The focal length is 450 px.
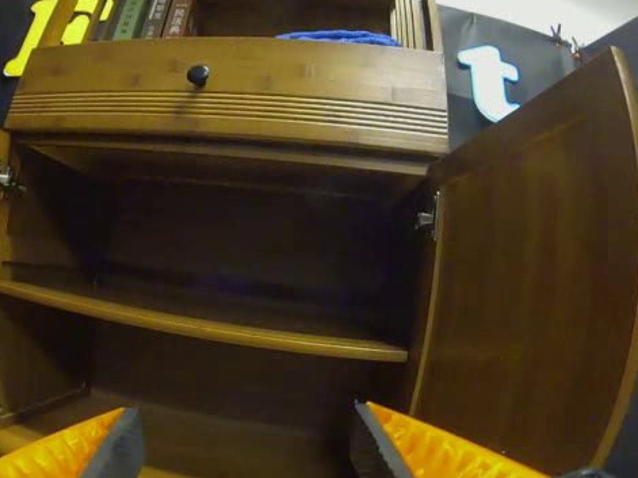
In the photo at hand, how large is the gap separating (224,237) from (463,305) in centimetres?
57.2

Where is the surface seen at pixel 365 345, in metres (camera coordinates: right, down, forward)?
(0.057, 0.141, 0.492)

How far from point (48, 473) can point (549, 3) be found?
227.7 centimetres

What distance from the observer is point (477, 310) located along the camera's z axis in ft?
1.14

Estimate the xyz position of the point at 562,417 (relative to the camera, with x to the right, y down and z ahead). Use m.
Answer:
(0.144, 0.115, 0.201)

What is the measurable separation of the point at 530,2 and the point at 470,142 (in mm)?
1768

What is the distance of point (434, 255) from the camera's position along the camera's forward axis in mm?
455

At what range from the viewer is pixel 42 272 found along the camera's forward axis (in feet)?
1.96

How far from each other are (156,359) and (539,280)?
767 mm

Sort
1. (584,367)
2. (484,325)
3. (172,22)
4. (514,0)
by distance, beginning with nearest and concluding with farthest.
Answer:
(584,367) < (484,325) < (172,22) < (514,0)

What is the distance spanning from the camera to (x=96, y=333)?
805mm

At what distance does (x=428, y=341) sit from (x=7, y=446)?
596mm

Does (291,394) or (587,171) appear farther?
(291,394)

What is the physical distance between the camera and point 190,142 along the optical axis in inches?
18.62

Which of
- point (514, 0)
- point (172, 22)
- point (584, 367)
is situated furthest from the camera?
point (514, 0)

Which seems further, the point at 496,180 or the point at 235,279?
the point at 235,279

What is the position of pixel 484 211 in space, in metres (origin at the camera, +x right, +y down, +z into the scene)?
(0.145, -0.025, 0.357)

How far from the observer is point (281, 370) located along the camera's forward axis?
829 mm

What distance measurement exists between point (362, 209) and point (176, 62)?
50.5 cm

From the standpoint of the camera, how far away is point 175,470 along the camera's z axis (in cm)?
56.6

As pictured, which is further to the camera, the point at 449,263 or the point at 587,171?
the point at 449,263

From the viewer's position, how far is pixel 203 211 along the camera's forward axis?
84.8cm

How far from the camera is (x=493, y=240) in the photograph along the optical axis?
13.18 inches
